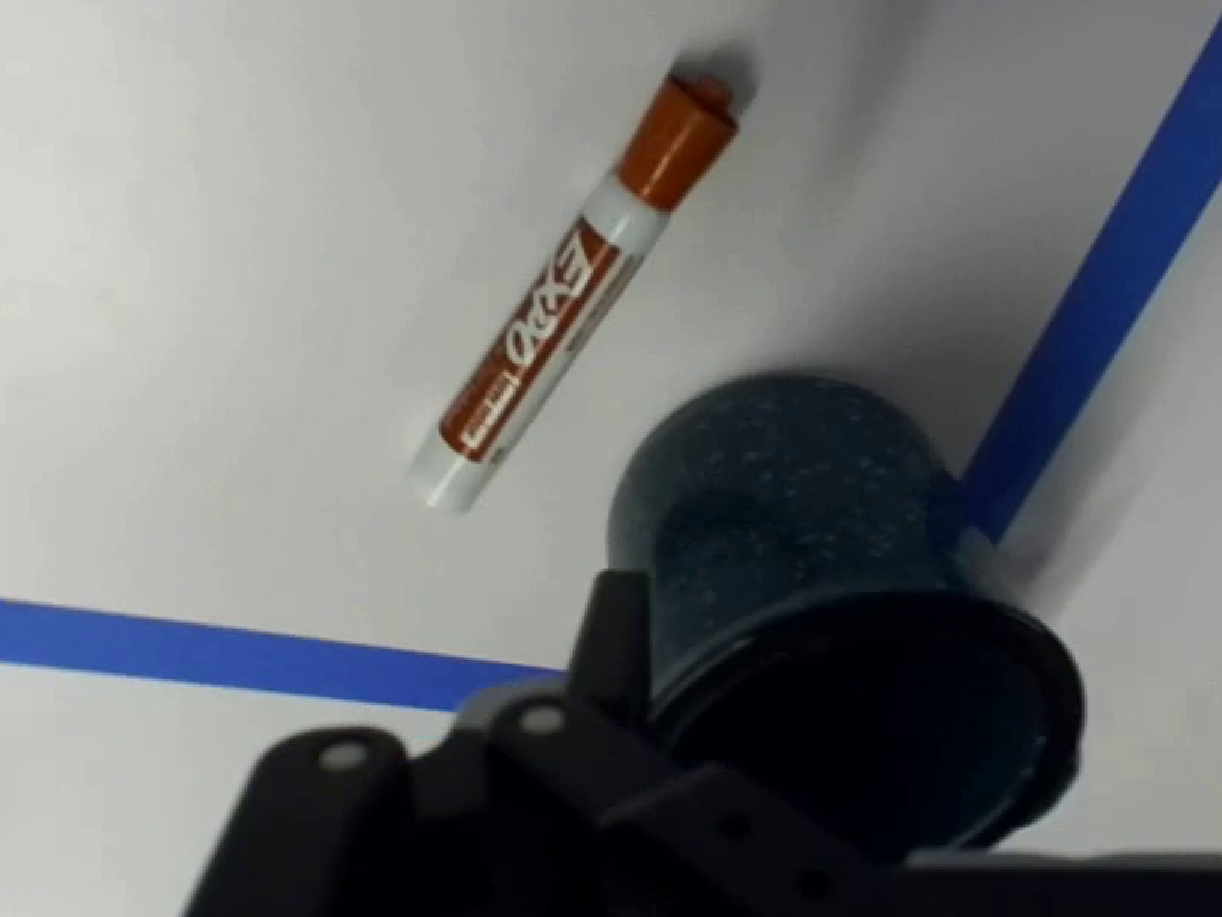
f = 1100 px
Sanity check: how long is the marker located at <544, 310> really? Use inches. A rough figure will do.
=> 5 inches
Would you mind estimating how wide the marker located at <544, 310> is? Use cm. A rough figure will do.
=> 2 centimeters
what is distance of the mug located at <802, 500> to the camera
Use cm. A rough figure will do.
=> 24 centimeters
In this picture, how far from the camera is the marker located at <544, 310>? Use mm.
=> 250 millimeters
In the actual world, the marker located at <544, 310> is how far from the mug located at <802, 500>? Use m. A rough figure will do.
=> 0.07 meters
